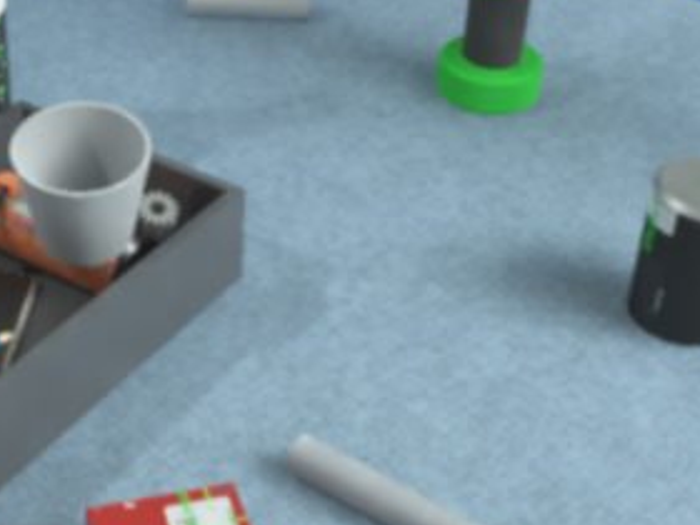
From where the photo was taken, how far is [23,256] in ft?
3.464

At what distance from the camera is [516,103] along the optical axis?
1279 mm

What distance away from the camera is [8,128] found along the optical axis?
3.617ft

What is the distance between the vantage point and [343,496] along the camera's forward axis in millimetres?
904

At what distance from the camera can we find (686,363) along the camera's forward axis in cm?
104.5

